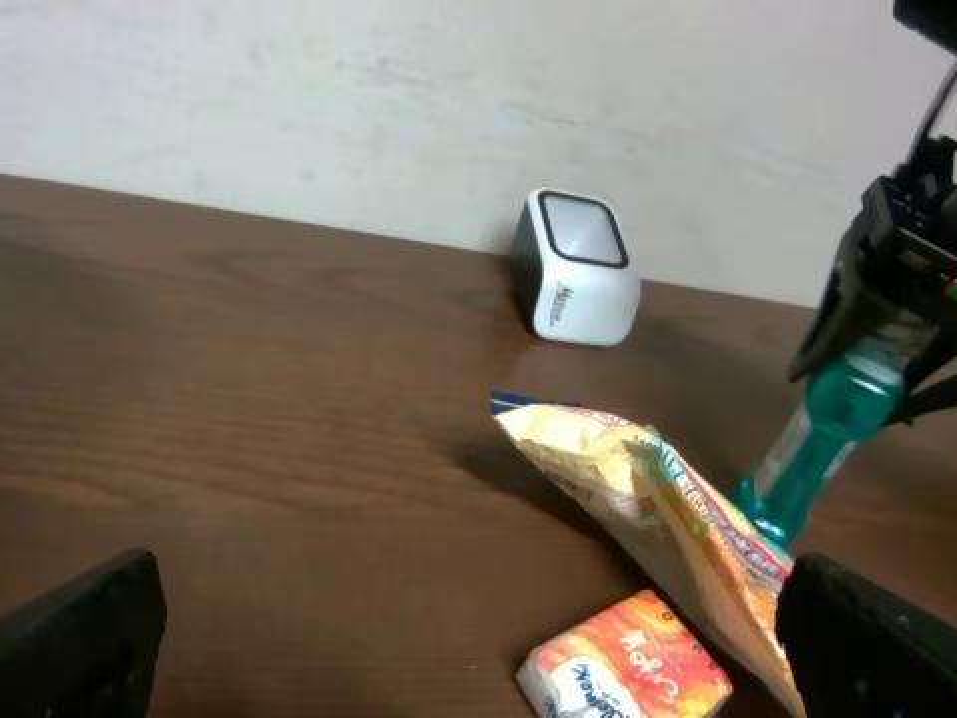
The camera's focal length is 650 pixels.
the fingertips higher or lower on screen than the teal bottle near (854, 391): Lower.
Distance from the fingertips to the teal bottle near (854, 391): 27.4 centimeters.
